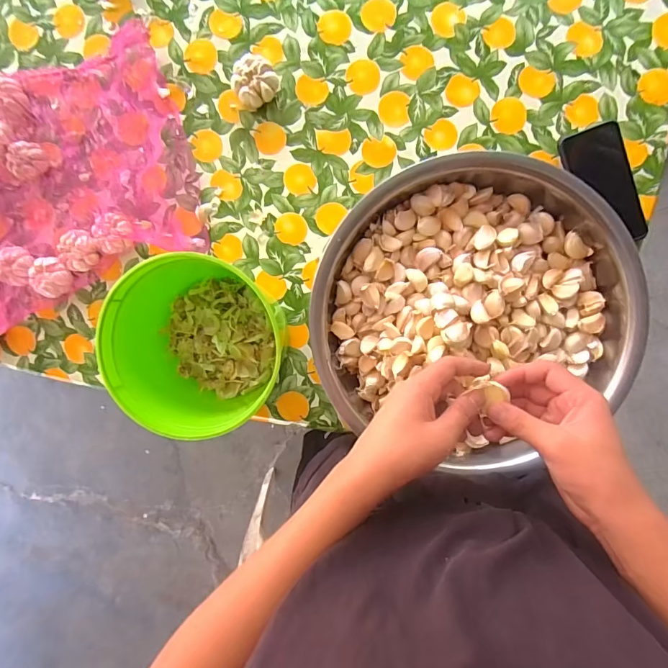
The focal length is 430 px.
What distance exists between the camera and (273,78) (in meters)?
0.59

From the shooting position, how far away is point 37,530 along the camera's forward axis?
4.746ft

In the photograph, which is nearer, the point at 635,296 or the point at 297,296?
the point at 635,296

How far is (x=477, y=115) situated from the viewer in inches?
23.35

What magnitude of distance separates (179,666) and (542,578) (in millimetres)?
267

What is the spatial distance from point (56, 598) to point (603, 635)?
1.80 m

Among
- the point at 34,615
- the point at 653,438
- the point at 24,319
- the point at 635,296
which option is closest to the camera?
the point at 635,296

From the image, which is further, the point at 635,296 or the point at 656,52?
the point at 656,52

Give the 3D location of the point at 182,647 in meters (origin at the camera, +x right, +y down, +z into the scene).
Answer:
(-0.114, 0.236, 0.324)

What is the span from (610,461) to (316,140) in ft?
1.74

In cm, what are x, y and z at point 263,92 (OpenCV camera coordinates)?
(-9.6, -33.2, 59.0)

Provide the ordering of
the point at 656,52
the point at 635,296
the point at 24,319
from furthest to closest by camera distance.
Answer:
the point at 24,319, the point at 656,52, the point at 635,296

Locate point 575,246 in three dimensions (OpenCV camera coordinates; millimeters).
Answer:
(288, -104, 512)

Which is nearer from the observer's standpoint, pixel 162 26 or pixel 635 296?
pixel 635 296

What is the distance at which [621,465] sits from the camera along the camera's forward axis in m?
0.34

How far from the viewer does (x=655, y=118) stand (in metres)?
0.57

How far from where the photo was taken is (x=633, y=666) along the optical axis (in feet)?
0.74

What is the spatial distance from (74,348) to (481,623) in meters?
0.66

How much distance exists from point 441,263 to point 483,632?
1.252ft

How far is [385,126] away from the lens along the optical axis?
0.61m

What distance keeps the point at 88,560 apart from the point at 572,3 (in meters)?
1.88

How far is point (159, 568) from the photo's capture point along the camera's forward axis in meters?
1.44

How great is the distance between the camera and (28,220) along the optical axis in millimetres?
646
